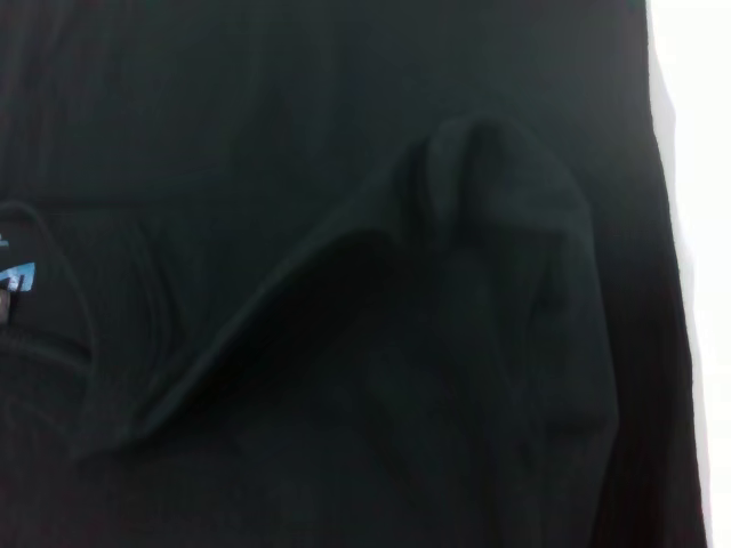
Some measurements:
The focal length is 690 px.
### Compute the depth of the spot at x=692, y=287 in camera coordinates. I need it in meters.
The spot at x=692, y=287 lies at roughly 0.209 meters from the camera.

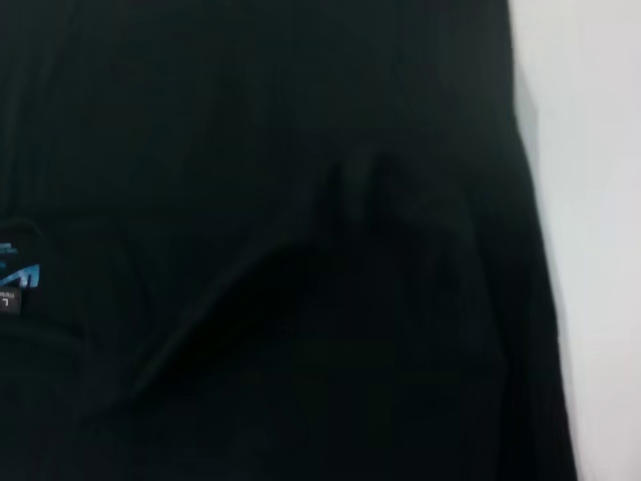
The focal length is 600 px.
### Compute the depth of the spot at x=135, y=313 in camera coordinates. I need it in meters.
The spot at x=135, y=313 lies at roughly 0.284 meters from the camera.

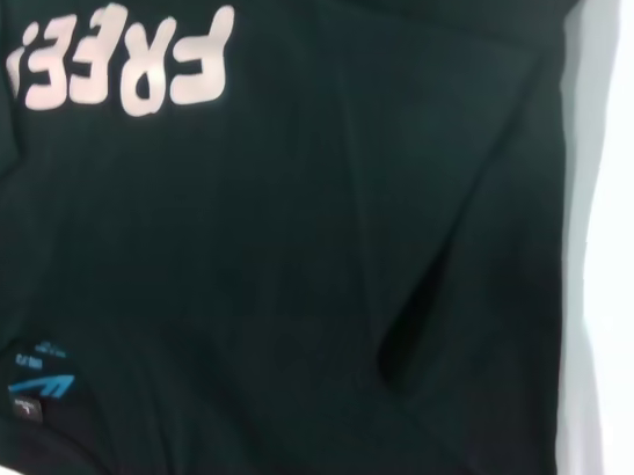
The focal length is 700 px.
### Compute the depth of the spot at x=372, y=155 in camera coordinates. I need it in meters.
The spot at x=372, y=155 lies at roughly 0.261 meters from the camera.

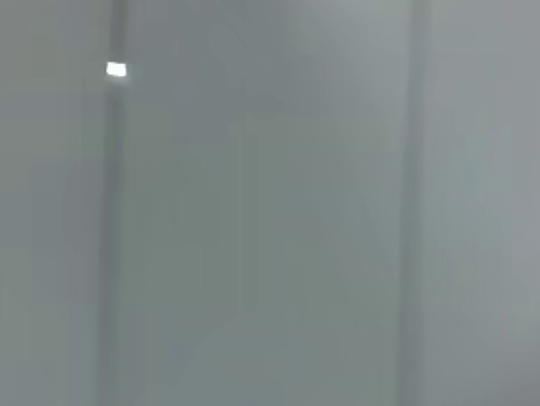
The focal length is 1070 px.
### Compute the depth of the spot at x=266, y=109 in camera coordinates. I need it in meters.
The spot at x=266, y=109 lies at roughly 1.202 meters from the camera.

